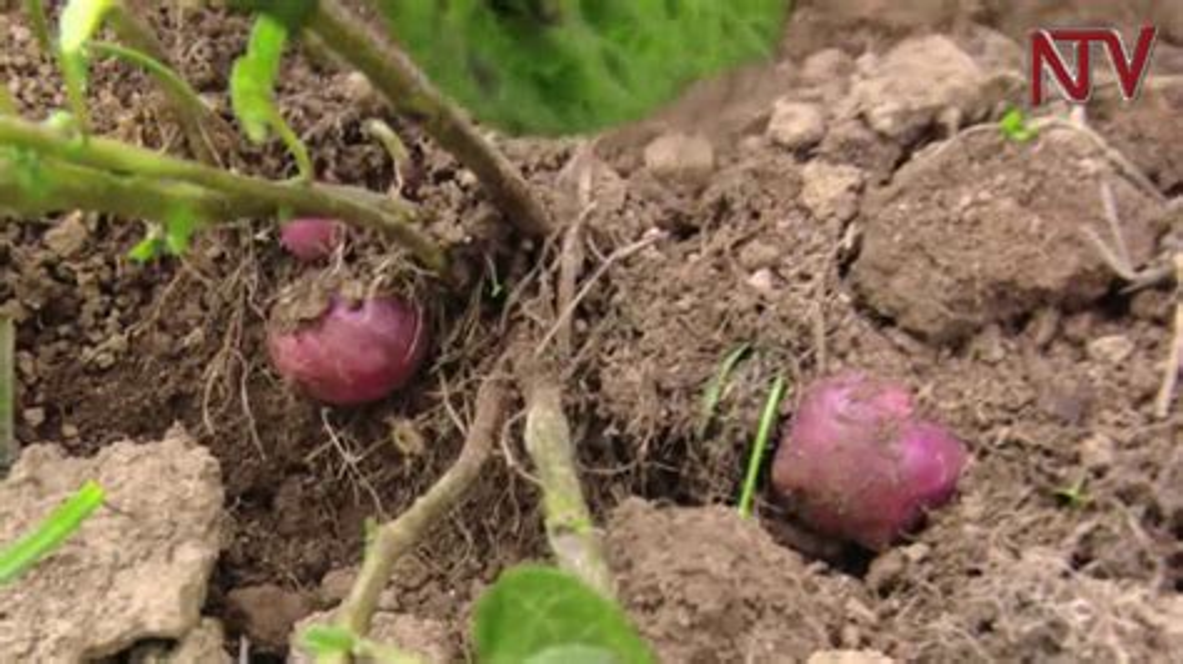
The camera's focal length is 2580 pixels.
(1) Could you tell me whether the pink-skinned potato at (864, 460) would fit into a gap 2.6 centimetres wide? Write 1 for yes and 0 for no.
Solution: 0
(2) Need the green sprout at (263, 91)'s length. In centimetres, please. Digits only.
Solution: 5.0
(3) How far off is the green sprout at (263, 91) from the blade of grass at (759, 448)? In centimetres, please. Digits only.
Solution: 22.2
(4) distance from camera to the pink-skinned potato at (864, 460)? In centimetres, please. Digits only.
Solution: 87.7
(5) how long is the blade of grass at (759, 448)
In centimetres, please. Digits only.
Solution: 5.0
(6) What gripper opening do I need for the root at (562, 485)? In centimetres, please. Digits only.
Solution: 1.2
